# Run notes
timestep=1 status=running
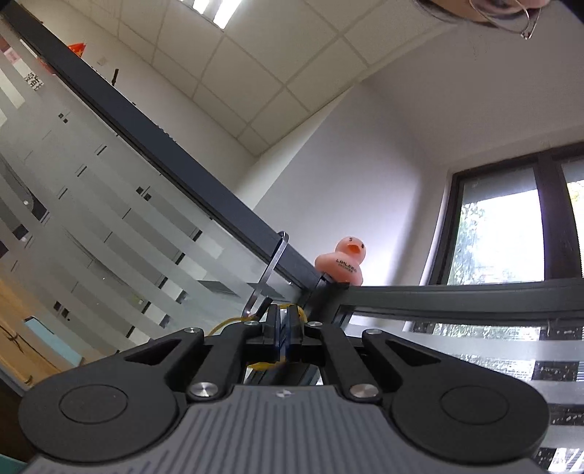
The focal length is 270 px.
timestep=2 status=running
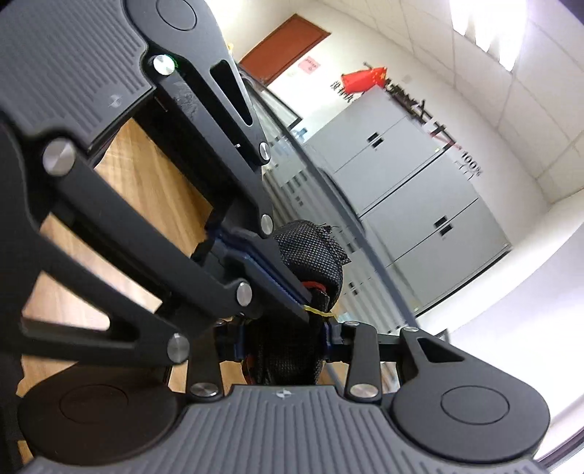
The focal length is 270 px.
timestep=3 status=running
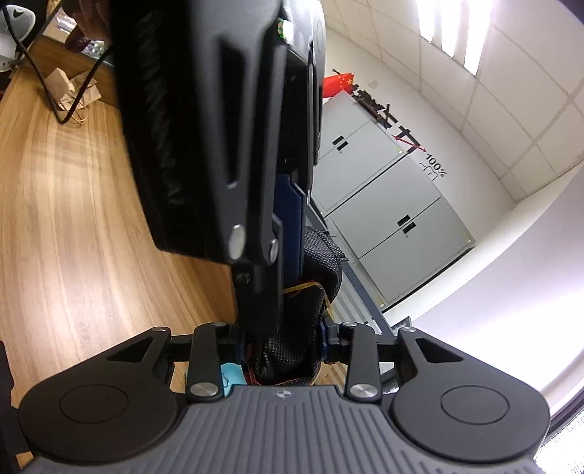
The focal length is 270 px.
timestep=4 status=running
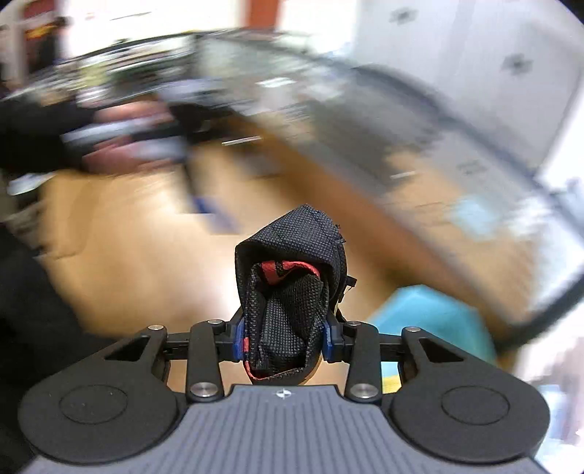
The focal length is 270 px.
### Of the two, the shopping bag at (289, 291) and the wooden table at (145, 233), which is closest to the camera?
the shopping bag

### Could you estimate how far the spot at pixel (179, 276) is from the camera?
54 cm

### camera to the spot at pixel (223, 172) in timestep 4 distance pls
80 cm

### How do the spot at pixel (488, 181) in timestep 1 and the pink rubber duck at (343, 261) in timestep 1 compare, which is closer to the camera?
the pink rubber duck at (343, 261) in timestep 1

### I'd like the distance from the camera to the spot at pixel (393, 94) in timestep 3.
325 cm

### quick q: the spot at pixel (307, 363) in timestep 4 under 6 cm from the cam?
nope

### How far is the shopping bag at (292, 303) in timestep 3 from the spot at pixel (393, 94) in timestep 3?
421 cm

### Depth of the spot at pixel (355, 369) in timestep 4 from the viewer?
7 cm

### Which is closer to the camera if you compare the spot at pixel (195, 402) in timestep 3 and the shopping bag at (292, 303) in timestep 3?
the spot at pixel (195, 402) in timestep 3

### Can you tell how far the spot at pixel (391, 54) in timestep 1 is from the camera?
125 cm

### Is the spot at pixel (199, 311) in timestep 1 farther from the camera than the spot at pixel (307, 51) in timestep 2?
nope

